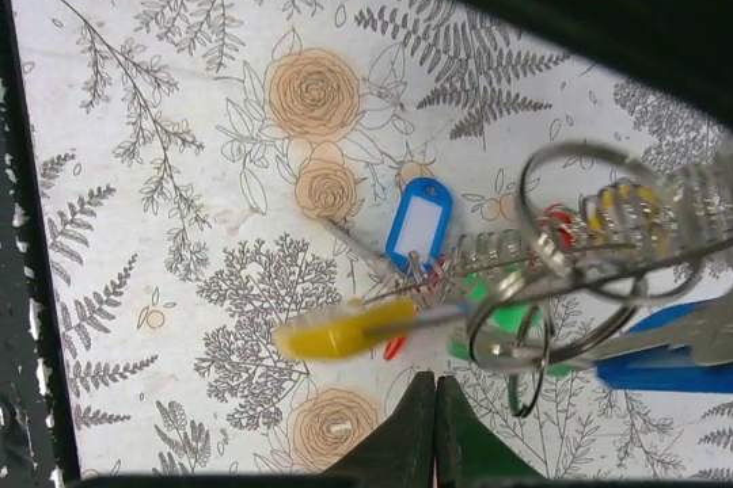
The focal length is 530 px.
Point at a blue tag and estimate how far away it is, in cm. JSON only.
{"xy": [417, 221], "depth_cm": 22.7}
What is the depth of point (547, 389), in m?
0.248
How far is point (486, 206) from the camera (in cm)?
23.9
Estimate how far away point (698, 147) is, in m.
0.251
